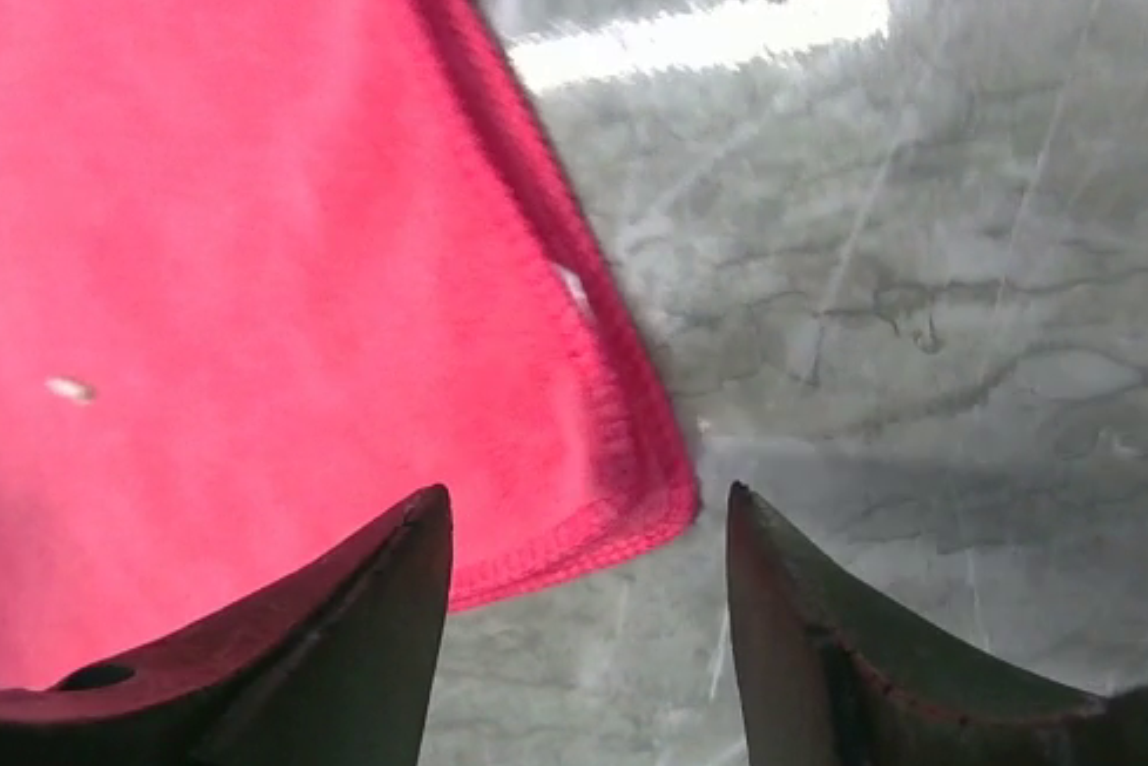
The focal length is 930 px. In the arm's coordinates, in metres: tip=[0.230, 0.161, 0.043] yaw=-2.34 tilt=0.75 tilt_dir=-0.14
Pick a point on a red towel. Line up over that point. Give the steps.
Red towel: at (219, 238)
Where the gripper would land: (669, 456)
Gap right in the picture ≈ -0.113 m
Gap up in the picture ≈ 0.036 m
Picture right, in the arm's axes = (cos(yaw), sin(yaw)) = (cos(-2.34), sin(-2.34)) = (-0.696, -0.718)
Picture up, in the arm's axes = (-sin(yaw), cos(yaw)) = (0.718, -0.696)
Move = gap right × picture right + gap up × picture up = -0.113 × (-0.696, -0.718) + 0.036 × (0.718, -0.696) = (0.104, 0.056) m
New position = tip + move = (0.230, 0.161) + (0.104, 0.056) = (0.334, 0.217) m
Distance to move = √(0.104² + 0.056²) = 0.118 m
Lined up already (within 0.02 m)? 0.118 ≥ 0.02, so no
